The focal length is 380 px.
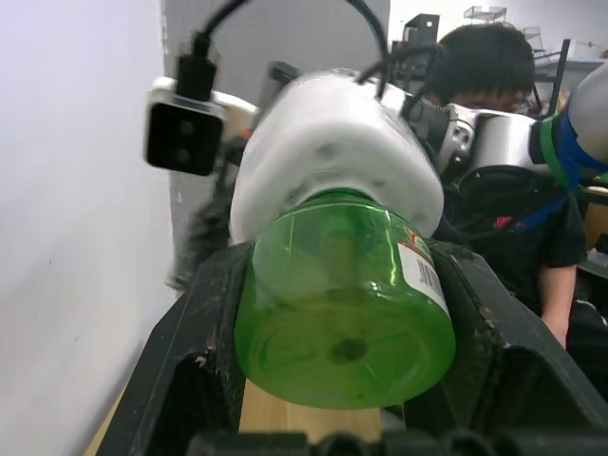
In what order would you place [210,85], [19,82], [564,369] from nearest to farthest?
[564,369]
[210,85]
[19,82]

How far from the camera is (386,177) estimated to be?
0.10m

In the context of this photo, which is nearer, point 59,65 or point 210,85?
point 210,85

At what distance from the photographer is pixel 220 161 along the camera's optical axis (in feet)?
0.69

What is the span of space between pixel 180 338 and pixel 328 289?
2.6cm

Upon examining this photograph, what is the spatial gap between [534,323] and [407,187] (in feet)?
0.15

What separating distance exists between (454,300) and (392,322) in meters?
0.01

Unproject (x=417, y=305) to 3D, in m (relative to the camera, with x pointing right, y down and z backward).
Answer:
(0.020, 0.014, -0.064)

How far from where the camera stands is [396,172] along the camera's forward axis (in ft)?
0.31

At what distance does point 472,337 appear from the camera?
2.61 inches

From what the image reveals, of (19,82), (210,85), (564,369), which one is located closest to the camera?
(564,369)

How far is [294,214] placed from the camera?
0.08 m

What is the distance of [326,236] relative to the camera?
0.07 m

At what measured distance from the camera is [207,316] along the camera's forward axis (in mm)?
66

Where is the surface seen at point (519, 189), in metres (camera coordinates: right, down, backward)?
(0.155, -0.026, -0.264)

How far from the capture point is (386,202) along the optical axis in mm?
99

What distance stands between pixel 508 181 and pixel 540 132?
0.127 feet

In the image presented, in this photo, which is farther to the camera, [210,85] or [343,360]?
[210,85]

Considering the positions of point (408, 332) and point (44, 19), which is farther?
point (44, 19)

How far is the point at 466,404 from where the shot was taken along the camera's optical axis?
69mm

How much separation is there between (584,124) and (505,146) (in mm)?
46

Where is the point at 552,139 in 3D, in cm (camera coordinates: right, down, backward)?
(16.8, -5.8, -24.7)

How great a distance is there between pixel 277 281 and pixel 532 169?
9.94 inches
